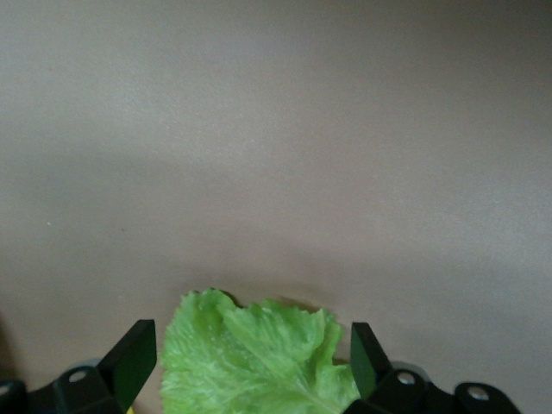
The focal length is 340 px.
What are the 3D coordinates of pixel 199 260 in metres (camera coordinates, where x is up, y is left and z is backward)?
(-0.033, 0.050, -0.213)

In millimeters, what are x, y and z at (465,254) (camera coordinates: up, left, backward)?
(-28, -111, -197)

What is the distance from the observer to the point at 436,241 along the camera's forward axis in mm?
198

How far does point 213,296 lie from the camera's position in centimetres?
20.5

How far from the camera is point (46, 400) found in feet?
0.33

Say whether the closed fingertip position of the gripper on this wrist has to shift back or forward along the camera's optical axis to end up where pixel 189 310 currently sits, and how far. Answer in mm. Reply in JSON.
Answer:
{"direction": "forward", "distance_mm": 38}

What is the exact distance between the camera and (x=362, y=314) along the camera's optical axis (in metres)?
0.20

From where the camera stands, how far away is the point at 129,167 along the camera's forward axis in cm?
21.4

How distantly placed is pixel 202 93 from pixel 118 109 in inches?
2.21

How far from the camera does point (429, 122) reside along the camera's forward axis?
195 mm

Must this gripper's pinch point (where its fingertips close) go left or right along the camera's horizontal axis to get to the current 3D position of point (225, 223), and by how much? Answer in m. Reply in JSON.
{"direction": "left", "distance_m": 0.022}

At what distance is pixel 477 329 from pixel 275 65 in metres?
0.20

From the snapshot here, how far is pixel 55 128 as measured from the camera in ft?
0.72

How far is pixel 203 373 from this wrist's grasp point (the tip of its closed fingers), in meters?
0.07

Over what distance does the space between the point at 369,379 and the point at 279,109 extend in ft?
0.50

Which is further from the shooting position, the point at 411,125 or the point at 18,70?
the point at 18,70

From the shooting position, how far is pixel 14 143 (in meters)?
0.22

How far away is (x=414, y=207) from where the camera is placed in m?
0.20

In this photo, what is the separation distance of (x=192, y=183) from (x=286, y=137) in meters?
0.07

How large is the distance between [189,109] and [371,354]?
0.17 m

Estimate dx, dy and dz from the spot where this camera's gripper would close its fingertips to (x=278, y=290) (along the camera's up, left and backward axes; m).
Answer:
(0.009, -0.011, -0.046)

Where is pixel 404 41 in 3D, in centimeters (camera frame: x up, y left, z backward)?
(9.8, -7.4, -19.5)

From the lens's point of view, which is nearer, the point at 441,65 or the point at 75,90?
the point at 441,65

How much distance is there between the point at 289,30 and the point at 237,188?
101 mm
